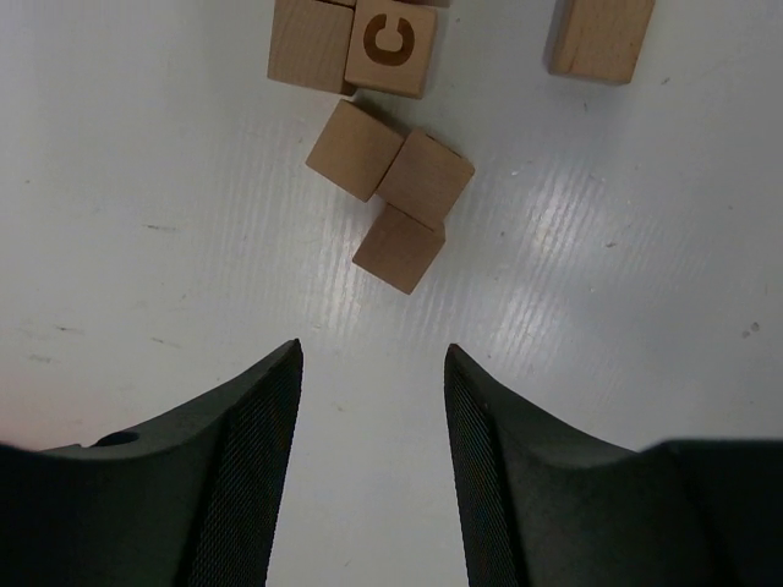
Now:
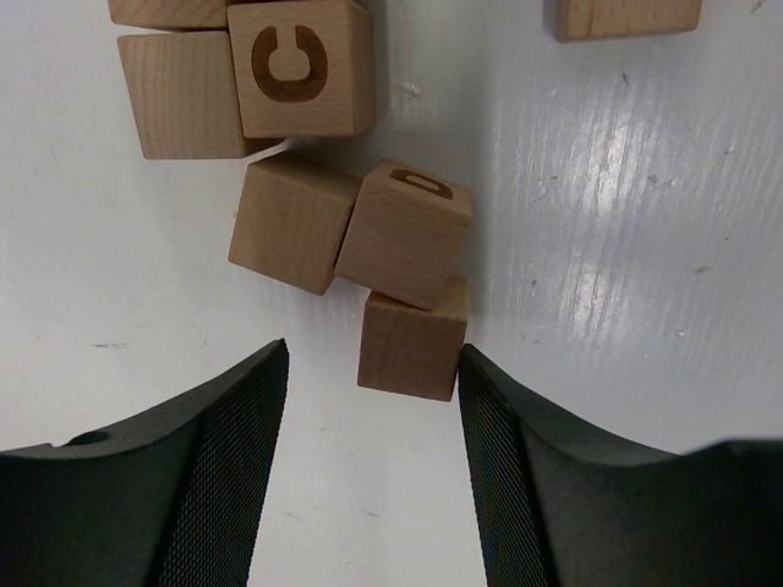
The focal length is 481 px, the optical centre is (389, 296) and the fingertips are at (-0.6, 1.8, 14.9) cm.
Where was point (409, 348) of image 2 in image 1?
[399, 245]
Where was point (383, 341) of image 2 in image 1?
[385, 234]
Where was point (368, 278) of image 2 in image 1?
[398, 200]
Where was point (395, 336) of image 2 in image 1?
[394, 233]
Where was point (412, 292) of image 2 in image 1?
[426, 215]
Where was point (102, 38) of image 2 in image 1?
out of view
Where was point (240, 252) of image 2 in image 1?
[316, 158]
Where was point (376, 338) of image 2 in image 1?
[381, 230]
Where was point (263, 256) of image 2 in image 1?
[333, 165]
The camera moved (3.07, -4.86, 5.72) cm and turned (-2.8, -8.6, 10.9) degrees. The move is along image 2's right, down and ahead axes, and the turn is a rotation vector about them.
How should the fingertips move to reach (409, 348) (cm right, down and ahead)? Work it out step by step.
In image 1: (399, 245)
Lens distortion: small
Corrected for the turn = (399, 245) rotated by (2.8, 8.6, -10.9) degrees = (460, 212)
Disparity in y = 212 - 348 = -136 px
Pixels from centre = 212 - 296 = -84 px
Depth = (focal length · move down - pixels from centre · move ahead) / disparity = (481 · (-4.86) - (-84) · 5.72) / (-136) = (-2337.66 - (-480.48)) / (-136) = -1857.18 / (-136) = 13.7 cm
Right of the camera = (x - centre x) · depth / focal length = (409 - 389) · 13.7 / 481 = 0.6 cm
Down from the camera = (y - centre y) · depth / focal length = (348 - 296) · 13.7 / 481 = 1.5 cm
Offset = (right, down, depth) - fingertips = (0.6, 1.5, 13.7) - (-0.6, 1.8, 14.9) = (1.2, -0.3, -1.2) cm
Between the fingers? maybe
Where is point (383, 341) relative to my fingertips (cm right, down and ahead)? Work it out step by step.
In image 1: (385, 234)
Lens distortion: small
Corrected for the turn = (385, 234) rotated by (2.8, 8.6, -10.9) degrees = (443, 204)
Disparity in y = 204 - 341 = -137 px
Pixels from centre = 204 - 296 = -92 px
Depth = (focal length · move down - pixels from centre · move ahead) / disparity = (481 · (-4.86) - (-92) · 5.72) / (-137) = (-2337.66 - (-526.24)) / (-137) = -1811.42 / (-137) = 13.2 cm
Right of the camera = (x - centre x) · depth / focal length = (383 - 389) · 13.2 / 481 = -0.2 cm
Down from the camera = (y - centre y) · depth / focal length = (341 - 296) · 13.2 / 481 = 1.2 cm
Offset = (right, down, depth) - fingertips = (-0.2, 1.2, 13.2) - (-0.6, 1.8, 14.9) = (0.4, -0.6, -1.7) cm
Between the fingers? maybe
